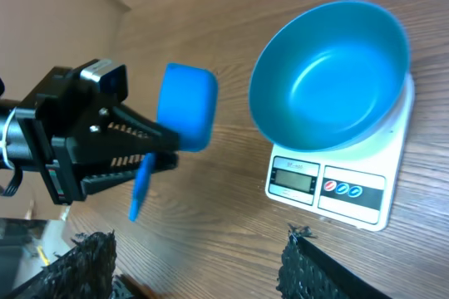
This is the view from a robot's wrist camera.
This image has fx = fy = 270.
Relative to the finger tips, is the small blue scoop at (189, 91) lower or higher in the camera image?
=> higher
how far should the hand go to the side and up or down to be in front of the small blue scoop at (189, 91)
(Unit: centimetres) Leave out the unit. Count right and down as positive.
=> (-1.2, -2.0)
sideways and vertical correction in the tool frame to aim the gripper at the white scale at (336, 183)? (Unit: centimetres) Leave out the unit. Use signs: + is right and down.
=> (16.2, 10.4)
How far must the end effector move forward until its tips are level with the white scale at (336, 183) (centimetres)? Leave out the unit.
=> 21.0
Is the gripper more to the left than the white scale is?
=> yes
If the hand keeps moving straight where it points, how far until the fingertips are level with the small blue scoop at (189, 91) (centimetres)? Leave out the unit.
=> 15.7
